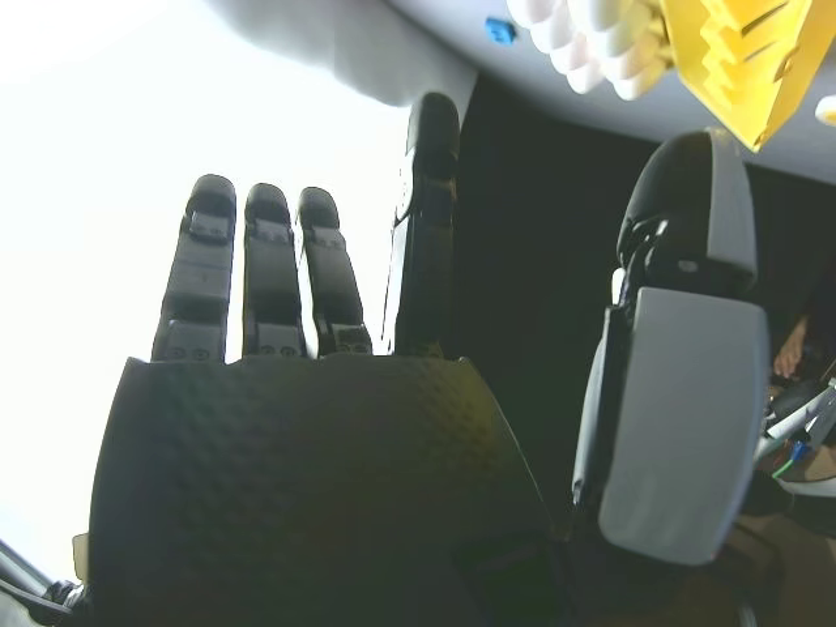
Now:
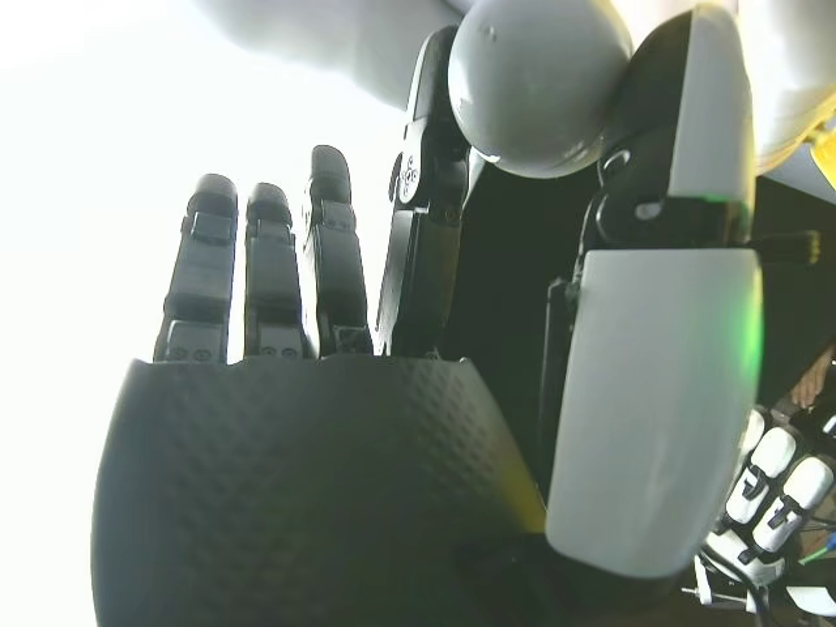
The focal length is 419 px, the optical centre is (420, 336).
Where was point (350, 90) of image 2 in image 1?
[332, 82]
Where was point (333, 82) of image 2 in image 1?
[318, 74]
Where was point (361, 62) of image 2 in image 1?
[340, 59]
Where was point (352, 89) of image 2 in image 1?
[333, 81]
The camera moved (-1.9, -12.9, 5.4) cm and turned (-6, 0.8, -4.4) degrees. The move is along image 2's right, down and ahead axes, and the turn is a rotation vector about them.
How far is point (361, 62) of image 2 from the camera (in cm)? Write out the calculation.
In image 1: (340, 59)
Lens distortion: too large to triangulate
Depth ≈ 43.6 cm
